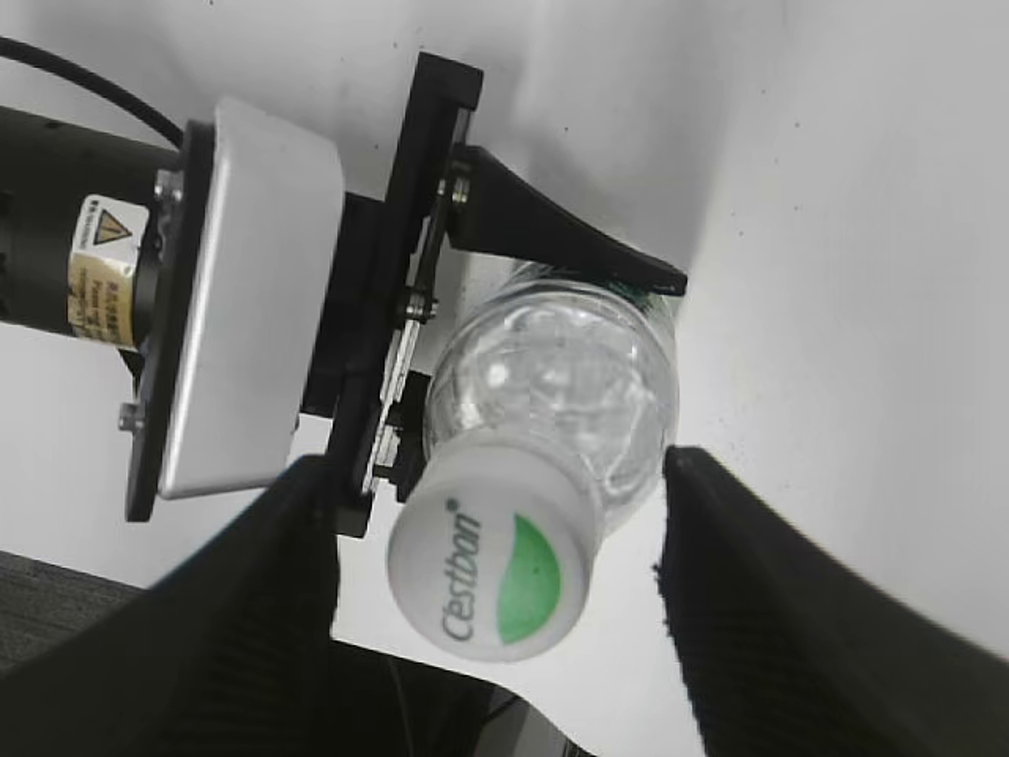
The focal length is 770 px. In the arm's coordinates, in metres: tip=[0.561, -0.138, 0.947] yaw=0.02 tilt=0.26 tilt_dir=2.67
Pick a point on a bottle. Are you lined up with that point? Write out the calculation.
Bottle: pixel (560, 387)
Going straight down, the gripper lands at: (500, 512)
Gap right in the picture ≈ 0.004 m
Gap up in the picture ≈ 0.006 m
Picture right, in the arm's axes = (cos(yaw), sin(yaw)) = (cos(0.02), sin(0.02)) = (1.000, 0.020)
Picture up, in the arm's axes = (-sin(yaw), cos(yaw)) = (-0.020, 1.000)
Move = gap right * picture right + gap up * picture up = 0.004 * (1.000, 0.020) + 0.006 * (-0.020, 1.000) = (0.004, 0.006) m
Target = tip + move = (0.561, -0.138) + (0.004, 0.006) = (0.565, -0.132) m
Distance to move = sqrt(0.004^2 + 0.006^2) = 0.007 m
Lined up (within 0.02 m)? 0.007 < 0.02, so yes
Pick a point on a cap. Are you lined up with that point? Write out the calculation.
Cap: pixel (491, 565)
Going straight down, the gripper lands at: (500, 512)
Gap right in the picture ≈ 0.001 m
Gap up in the picture ≈ -0.003 m
Picture right, in the arm's axes = (cos(yaw), sin(yaw)) = (cos(0.02), sin(0.02)) = (1.000, 0.020)
Picture up, in the arm's axes = (-sin(yaw), cos(yaw)) = (-0.020, 1.000)
Move = gap right * picture right + gap up * picture up = 0.001 * (1.000, 0.020) + (-0.003) * (-0.020, 1.000) = (0.001, -0.003) m
Target = tip + move = (0.561, -0.138) + (0.001, -0.003) = (0.562, -0.141) m
Distance to move = sqrt(0.001^2 + (-0.003)^2) = 0.003 m
Lined up (within 0.02 m)? 0.003 < 0.02, so yes
